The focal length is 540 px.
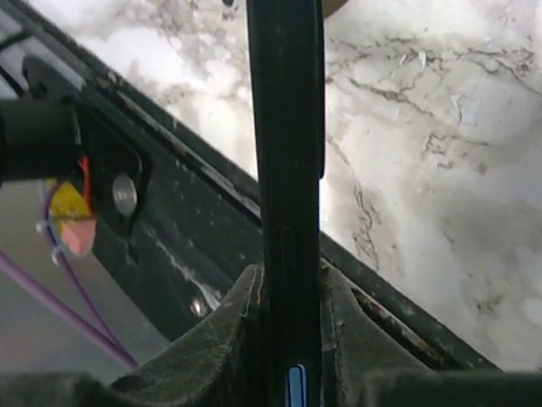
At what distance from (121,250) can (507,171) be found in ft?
0.985

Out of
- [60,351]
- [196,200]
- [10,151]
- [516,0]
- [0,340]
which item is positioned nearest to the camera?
[516,0]

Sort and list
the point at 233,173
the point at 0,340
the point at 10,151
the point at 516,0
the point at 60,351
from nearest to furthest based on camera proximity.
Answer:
the point at 516,0, the point at 233,173, the point at 10,151, the point at 60,351, the point at 0,340

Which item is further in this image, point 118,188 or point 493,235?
point 118,188

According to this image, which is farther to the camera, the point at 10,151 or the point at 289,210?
the point at 10,151

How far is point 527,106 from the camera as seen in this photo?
19.7 centimetres

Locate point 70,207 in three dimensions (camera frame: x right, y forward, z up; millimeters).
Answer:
(-166, 462, -4)

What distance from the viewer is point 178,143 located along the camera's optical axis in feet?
1.178

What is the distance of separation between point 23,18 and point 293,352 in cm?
48.1

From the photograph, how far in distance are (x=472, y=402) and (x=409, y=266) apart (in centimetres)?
21.8

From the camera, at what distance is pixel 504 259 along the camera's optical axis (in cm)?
21.0

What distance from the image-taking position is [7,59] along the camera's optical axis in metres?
0.518

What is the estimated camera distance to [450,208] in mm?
224

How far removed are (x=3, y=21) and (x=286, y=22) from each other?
20.58 inches

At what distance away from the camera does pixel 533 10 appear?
0.627 feet

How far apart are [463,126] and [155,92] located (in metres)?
0.222

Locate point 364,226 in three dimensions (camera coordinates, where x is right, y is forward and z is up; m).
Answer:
(0.046, 0.258, -0.011)

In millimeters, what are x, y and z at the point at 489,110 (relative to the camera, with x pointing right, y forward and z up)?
(87, 207, 37)

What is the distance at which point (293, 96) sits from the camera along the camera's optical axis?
94mm

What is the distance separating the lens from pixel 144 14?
36.6 centimetres

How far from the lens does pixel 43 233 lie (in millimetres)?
507

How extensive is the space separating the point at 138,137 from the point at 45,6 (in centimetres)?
17.1

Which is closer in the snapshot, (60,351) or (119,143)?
(119,143)
